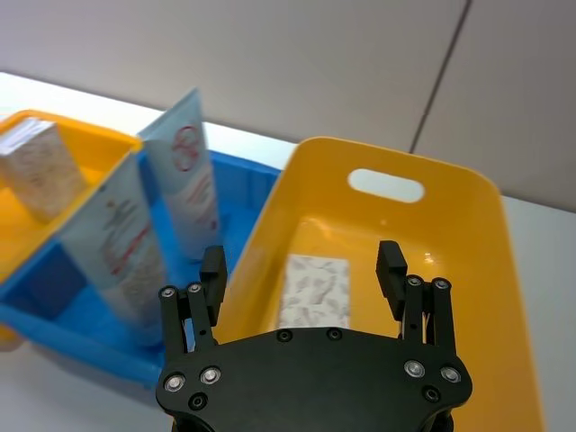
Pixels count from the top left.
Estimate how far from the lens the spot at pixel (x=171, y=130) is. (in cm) 26.1 centimeters
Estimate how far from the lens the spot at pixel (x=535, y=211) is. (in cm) 46.9 centimeters
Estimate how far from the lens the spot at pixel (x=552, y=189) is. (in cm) 46.9 centimeters
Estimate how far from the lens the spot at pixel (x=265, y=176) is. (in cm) 39.4 centimeters
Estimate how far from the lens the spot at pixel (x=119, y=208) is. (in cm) 22.1 centimeters
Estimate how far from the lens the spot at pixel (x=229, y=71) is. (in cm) 48.8 centimeters
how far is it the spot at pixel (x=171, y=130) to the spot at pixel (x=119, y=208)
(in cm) 7.3 centimeters
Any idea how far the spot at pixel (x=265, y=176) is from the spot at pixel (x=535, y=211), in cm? 36.5 centimeters
